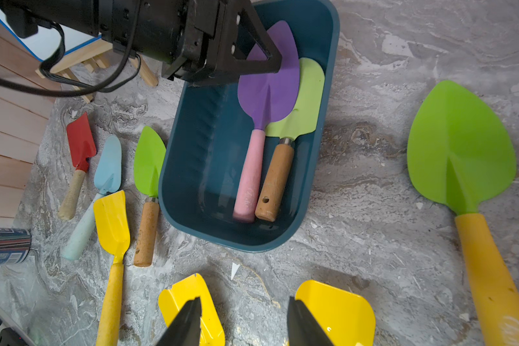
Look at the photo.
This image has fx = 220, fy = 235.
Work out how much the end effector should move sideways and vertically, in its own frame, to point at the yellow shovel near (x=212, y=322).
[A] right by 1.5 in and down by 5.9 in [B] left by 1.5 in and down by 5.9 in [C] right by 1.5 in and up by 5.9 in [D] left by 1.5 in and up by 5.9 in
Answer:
B
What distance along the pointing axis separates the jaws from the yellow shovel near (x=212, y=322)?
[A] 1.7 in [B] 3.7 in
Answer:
B
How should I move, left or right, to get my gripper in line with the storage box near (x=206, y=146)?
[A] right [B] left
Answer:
B
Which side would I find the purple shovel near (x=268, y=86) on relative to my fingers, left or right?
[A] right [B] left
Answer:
A
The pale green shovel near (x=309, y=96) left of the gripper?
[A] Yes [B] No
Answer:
B
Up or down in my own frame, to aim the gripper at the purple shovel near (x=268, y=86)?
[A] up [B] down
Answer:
A
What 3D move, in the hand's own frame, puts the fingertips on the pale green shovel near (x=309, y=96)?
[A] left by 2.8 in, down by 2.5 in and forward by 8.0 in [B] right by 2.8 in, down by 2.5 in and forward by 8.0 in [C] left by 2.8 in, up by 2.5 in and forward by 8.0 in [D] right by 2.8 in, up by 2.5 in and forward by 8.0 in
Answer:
D
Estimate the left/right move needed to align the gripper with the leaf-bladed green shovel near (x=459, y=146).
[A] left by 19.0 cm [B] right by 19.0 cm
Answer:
B
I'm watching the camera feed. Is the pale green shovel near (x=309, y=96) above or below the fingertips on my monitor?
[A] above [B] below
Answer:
A
